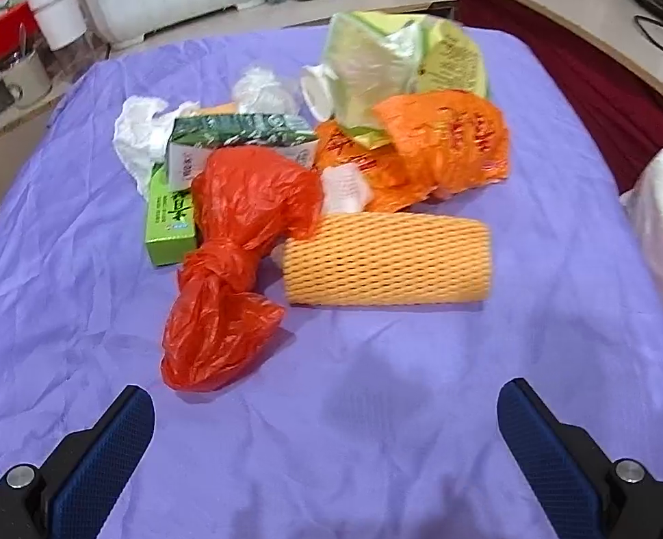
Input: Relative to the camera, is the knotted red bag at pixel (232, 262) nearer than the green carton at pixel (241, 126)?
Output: yes
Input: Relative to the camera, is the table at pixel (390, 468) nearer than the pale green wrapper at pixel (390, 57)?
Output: yes
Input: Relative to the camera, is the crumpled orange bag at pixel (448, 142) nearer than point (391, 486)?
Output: no
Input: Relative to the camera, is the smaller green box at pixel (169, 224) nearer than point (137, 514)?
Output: no
